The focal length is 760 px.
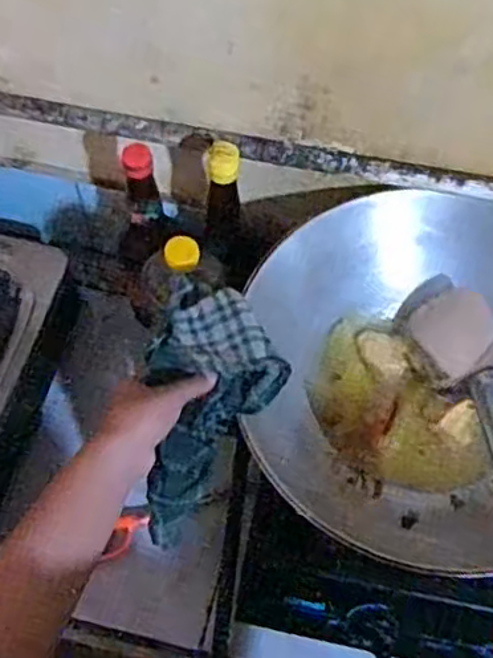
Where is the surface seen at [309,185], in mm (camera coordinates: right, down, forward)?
(65, -147, 802)

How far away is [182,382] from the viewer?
628 mm

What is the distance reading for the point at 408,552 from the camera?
26.90 inches

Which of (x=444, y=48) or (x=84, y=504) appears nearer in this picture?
(x=84, y=504)

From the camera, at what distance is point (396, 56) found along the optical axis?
0.679 meters

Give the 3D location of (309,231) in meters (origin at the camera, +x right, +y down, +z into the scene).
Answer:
(0.062, -0.095, 0.762)

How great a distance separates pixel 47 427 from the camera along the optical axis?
89.7 cm

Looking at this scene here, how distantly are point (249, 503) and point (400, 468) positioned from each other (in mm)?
163

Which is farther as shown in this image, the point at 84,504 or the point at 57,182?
the point at 57,182

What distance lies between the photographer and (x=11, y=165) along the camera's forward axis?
91.3 cm

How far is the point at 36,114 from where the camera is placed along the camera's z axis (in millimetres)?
822

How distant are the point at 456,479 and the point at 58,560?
38.6cm

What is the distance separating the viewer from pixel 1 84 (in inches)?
31.63

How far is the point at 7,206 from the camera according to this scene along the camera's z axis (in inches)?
38.50

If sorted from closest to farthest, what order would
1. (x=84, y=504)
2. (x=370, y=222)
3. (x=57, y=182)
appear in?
(x=84, y=504), (x=370, y=222), (x=57, y=182)

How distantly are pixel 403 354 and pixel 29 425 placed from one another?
0.435m

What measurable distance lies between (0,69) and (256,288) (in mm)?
345

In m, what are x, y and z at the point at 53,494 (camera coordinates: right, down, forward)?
(-0.138, 0.120, 0.538)

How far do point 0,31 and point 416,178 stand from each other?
43.0 centimetres

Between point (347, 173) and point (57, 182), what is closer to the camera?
point (347, 173)

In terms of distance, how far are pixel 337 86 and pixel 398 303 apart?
0.745 feet

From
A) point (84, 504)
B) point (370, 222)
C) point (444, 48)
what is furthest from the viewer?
point (370, 222)

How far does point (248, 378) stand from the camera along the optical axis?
66.2 centimetres
